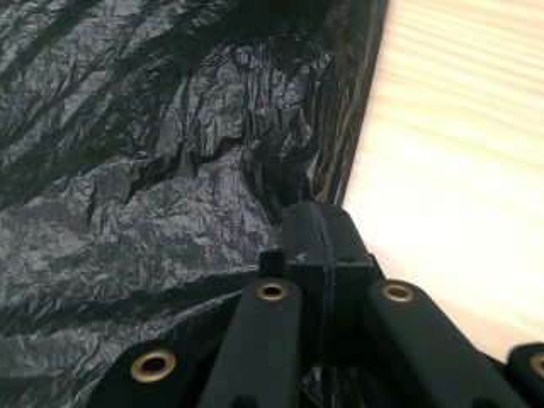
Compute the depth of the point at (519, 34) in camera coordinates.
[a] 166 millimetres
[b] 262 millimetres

a

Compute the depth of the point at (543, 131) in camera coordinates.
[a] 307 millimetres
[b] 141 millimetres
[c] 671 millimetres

b

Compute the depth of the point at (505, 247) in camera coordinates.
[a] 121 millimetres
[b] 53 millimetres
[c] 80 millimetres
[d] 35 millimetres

a

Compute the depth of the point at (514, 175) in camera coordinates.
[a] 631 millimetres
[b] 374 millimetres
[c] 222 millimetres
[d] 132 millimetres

d

